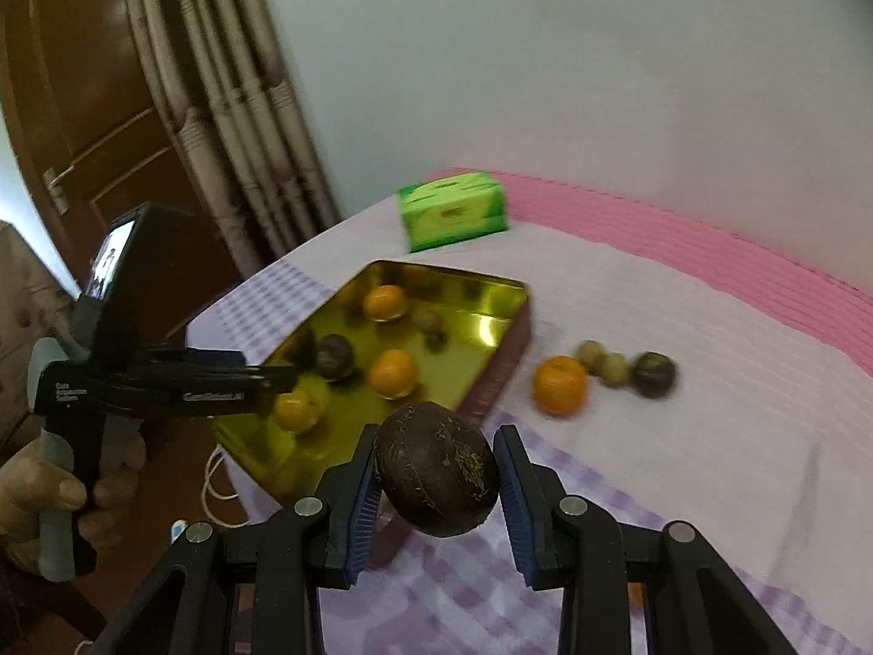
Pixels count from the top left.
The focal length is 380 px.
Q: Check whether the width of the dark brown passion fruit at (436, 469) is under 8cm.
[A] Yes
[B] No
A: [A] Yes
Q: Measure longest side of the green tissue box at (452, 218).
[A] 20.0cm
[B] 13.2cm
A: [B] 13.2cm
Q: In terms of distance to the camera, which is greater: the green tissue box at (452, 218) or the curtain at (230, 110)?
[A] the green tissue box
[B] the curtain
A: [B] the curtain
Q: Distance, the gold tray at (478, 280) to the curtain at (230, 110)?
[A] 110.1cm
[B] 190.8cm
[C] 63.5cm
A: [A] 110.1cm
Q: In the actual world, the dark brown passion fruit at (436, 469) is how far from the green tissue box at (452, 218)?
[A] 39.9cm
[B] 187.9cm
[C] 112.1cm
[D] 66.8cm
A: [A] 39.9cm
